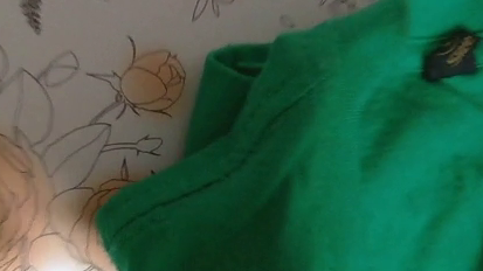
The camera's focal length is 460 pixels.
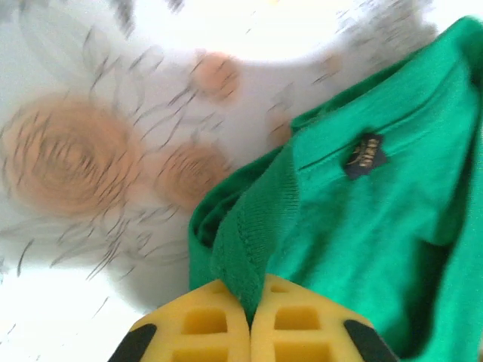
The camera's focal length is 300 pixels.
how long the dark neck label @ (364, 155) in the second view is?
20 millimetres
